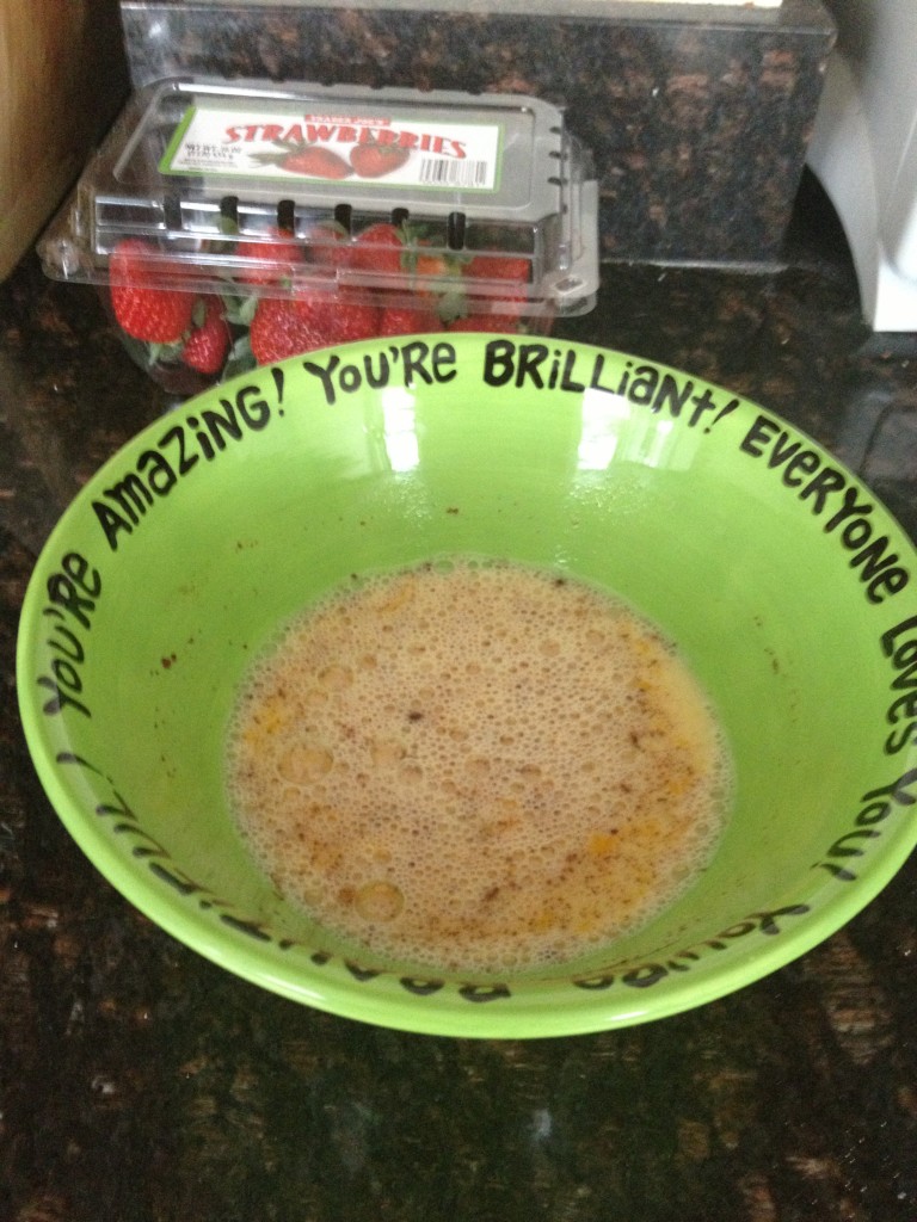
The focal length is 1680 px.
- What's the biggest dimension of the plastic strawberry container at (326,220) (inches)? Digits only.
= 7.1
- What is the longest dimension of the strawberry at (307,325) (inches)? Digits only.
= 1.7
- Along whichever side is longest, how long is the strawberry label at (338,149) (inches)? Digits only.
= 4.3
